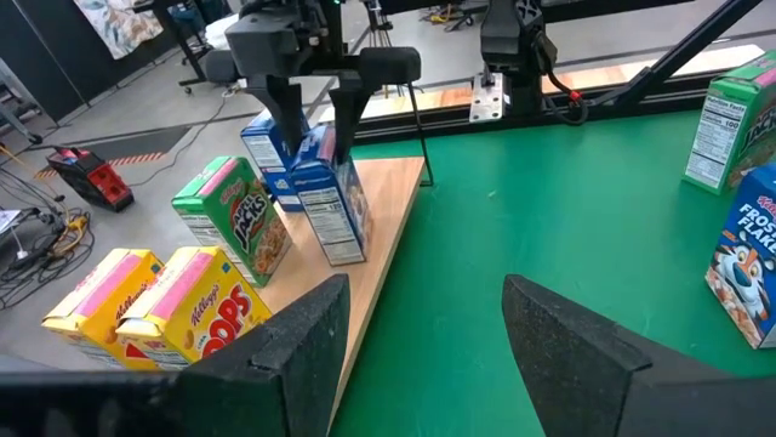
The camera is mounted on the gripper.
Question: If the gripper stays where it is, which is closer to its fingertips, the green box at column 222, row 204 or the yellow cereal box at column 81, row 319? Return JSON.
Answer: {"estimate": "yellow cereal box"}

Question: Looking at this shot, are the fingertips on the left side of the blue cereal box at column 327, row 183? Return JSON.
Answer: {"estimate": false}

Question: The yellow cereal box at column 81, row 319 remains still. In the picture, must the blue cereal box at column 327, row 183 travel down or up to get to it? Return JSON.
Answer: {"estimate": "down"}

